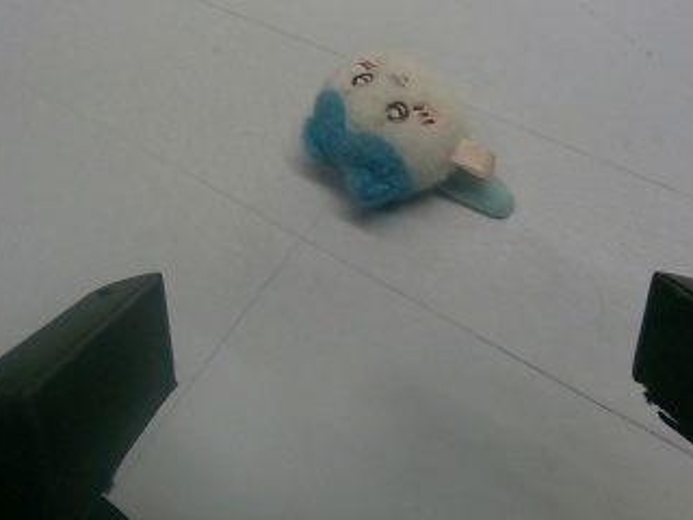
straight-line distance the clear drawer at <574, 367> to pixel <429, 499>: can't see any clear drawer
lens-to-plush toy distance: 7 inches
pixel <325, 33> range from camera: 9 inches
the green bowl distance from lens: not in the image
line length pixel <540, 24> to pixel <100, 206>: 9 inches
